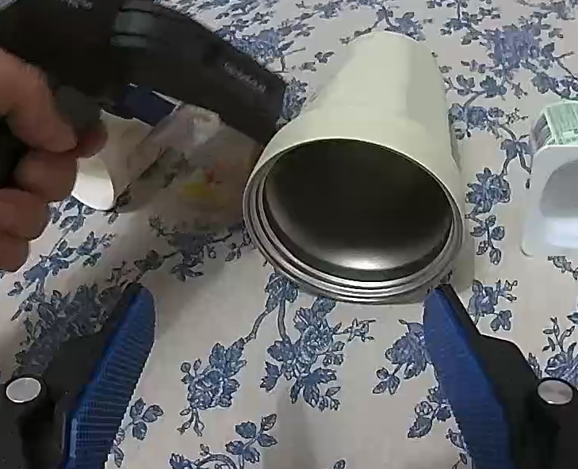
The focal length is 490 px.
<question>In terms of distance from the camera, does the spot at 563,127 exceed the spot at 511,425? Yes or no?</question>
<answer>yes</answer>
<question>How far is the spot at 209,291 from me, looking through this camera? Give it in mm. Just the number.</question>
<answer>254</answer>
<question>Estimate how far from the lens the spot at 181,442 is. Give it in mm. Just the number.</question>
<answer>199</answer>
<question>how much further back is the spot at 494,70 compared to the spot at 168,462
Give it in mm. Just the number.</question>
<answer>134</answer>
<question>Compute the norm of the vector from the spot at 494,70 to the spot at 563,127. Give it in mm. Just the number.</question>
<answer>142</answer>
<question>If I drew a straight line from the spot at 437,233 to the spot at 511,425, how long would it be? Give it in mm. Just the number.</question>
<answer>151</answer>
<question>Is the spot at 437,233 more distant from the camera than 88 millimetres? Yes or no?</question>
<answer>yes</answer>
